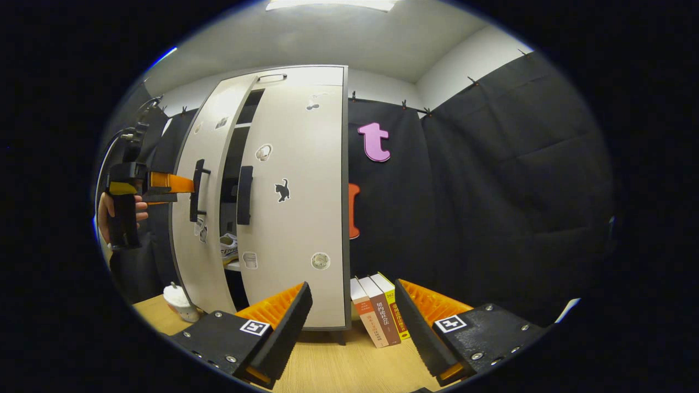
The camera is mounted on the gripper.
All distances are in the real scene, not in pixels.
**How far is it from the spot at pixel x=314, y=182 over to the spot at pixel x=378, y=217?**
57.3 cm

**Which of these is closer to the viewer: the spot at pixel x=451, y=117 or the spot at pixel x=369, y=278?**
the spot at pixel x=369, y=278

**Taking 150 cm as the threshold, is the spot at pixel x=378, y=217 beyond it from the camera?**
no

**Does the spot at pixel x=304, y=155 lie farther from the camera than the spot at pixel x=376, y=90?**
no

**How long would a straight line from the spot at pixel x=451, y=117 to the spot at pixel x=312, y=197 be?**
98.6 cm

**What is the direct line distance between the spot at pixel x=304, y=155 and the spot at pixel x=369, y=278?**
48.3 cm

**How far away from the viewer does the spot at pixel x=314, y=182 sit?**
40.6 cm

